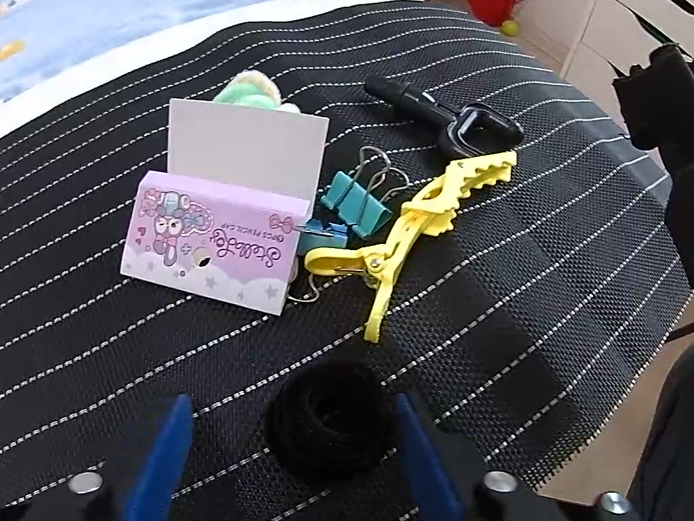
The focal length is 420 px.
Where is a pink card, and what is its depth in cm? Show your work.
Position in the image: (207, 239)
Opposite edges: (199, 294), (227, 184)
Size in pixels = sqrt((227 - 199)**2 + (294 - 184)**2) = 114 px
True size ~ 4.0 cm
Depth = focal length * true size / size in pixels = 420 * 4.0 / 114 = 14.7 cm
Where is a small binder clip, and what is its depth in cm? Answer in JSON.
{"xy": [357, 205], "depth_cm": 15.3}
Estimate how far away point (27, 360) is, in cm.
13.4
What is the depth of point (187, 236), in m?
0.141
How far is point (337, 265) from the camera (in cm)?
14.0
